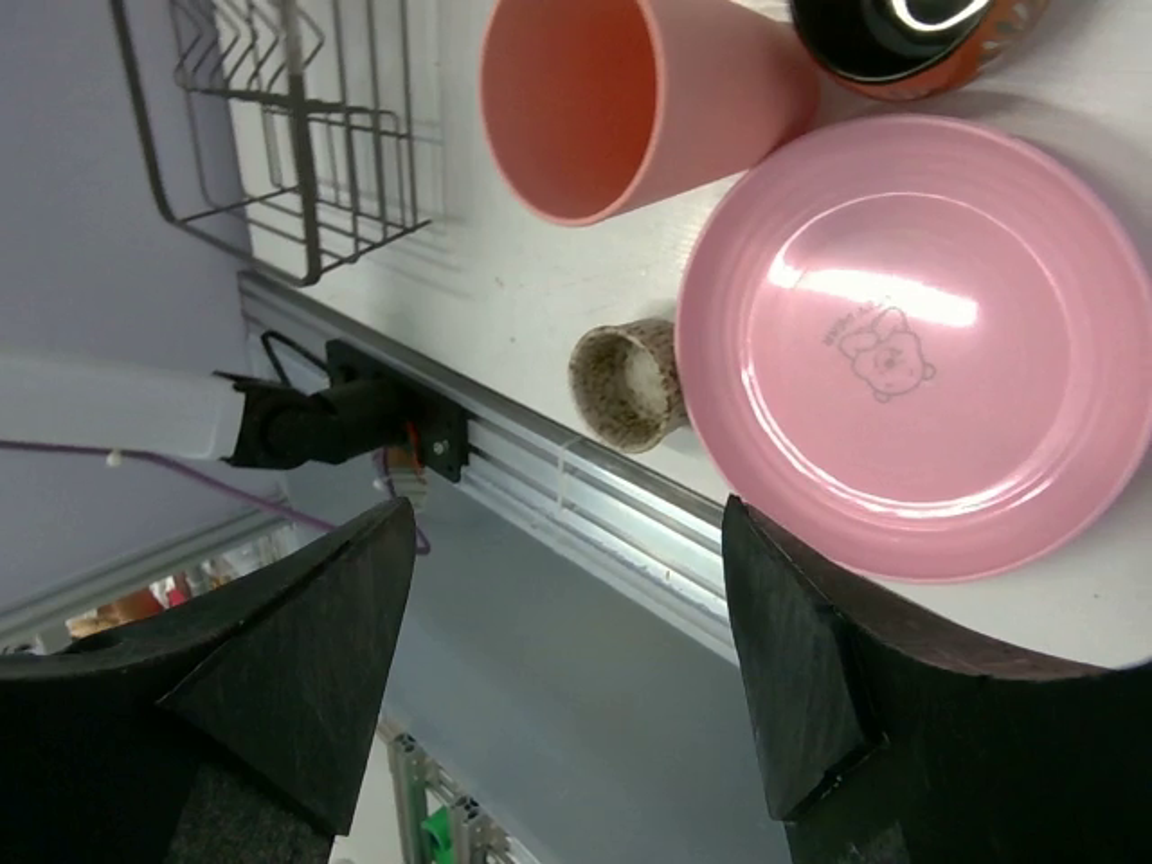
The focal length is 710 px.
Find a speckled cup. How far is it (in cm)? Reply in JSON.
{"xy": [621, 368], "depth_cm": 42.3}
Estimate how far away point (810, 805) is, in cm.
8.8
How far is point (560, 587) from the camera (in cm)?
54.6
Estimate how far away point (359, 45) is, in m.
0.506
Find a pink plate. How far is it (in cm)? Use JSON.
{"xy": [913, 332], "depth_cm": 30.5}
